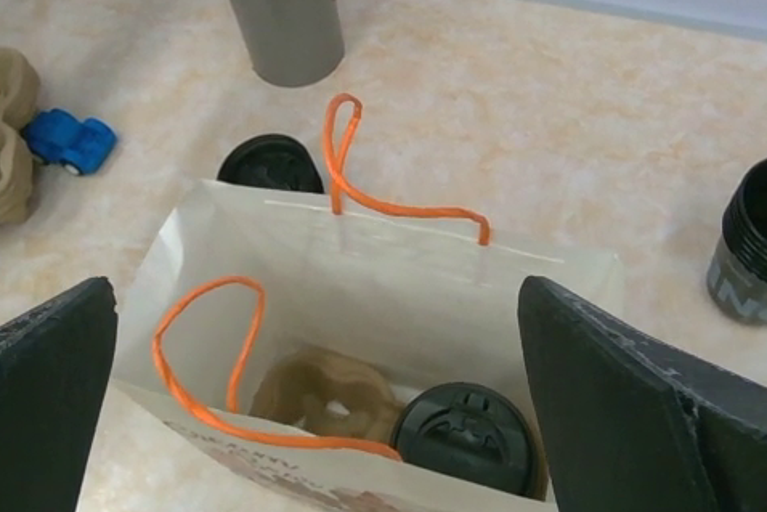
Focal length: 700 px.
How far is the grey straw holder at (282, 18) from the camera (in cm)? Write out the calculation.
Actual size ≈ 9.8 cm
Endpoints: (241, 30), (334, 5)
Size in pixels = √((334 - 241)² + (30 - 5)²) = 96 px
Distance from the camera = focal length × actual size / size in pixels = 700 × 9.8 / 96 = 71.5 cm
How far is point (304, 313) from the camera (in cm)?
48.8
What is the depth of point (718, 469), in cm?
7.3
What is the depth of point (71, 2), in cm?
90.2
